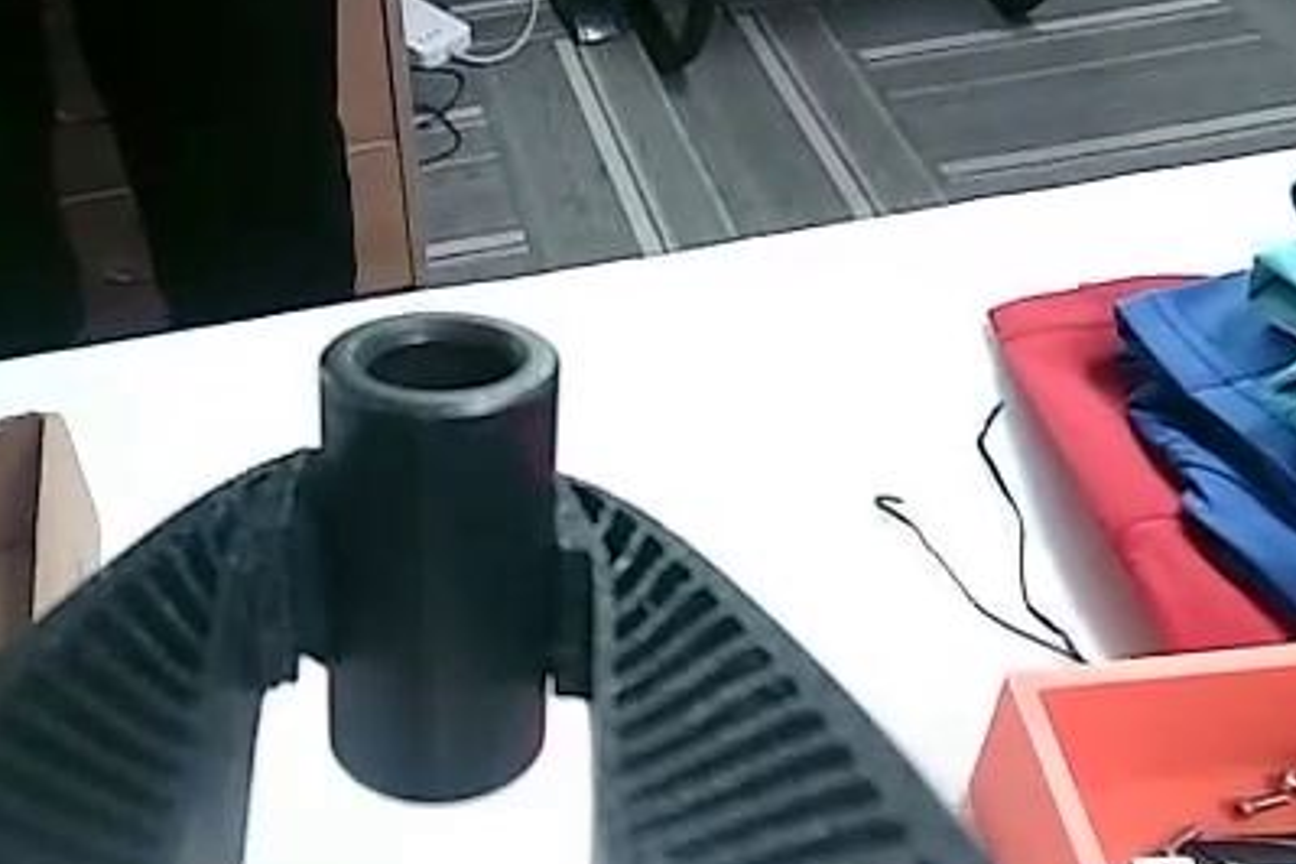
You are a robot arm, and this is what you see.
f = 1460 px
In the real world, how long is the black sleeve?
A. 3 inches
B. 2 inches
B

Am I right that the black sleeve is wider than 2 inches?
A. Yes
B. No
B

